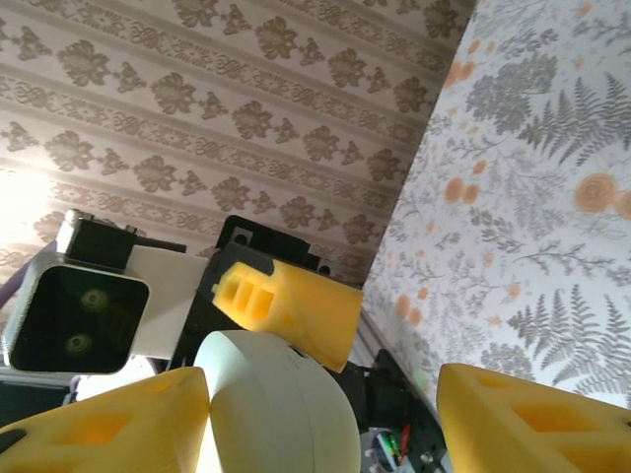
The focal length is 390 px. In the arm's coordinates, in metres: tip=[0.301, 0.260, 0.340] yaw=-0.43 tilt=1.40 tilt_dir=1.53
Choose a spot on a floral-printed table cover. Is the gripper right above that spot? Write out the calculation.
Floral-printed table cover: pixel (500, 273)
Where the gripper would land: (323, 382)
Offset right in the image ≈ -0.169 m, after correcting for the viewing angle (in raw pixels, the point is right of the landing spot)
Offset up in the image ≈ 0.231 m
Image right, in the arm's axes = (cos(yaw), sin(yaw)) = (cos(-0.43), sin(-0.43)) = (0.909, -0.417)
Image up, in the arm's axes = (-sin(yaw), cos(yaw)) = (0.417, 0.909)
Move = offset right × image right + offset up × image up = -0.169 × (0.909, -0.417) + 0.231 × (0.417, 0.909) = (-0.057, 0.280) m
Target = tip + move = (0.301, 0.260) + (-0.057, 0.280) = (0.244, 0.540) m
Length of the move = √((-0.057)² + 0.280²) = 0.286 m
Lined up (within 0.02 m)? 0.286 ≥ 0.02, so no
